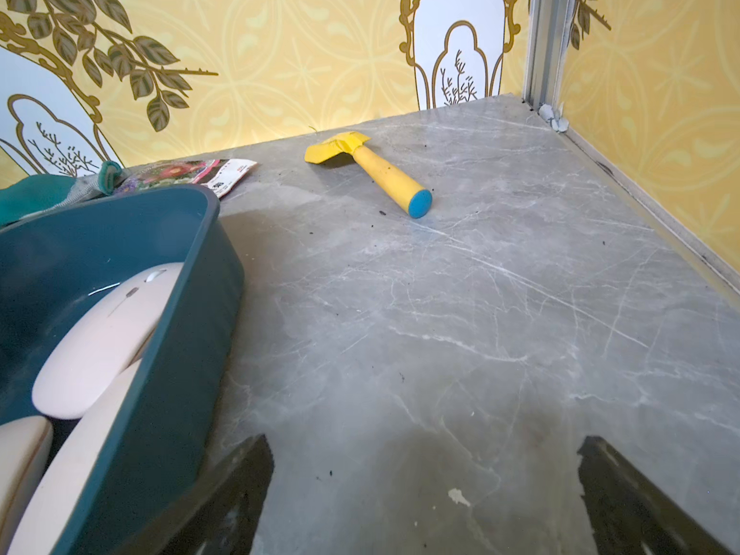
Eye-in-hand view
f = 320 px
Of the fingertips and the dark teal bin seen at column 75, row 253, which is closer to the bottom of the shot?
the fingertips
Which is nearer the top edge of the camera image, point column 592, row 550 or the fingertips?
the fingertips
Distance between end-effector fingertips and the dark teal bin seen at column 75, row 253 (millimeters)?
297 millimetres
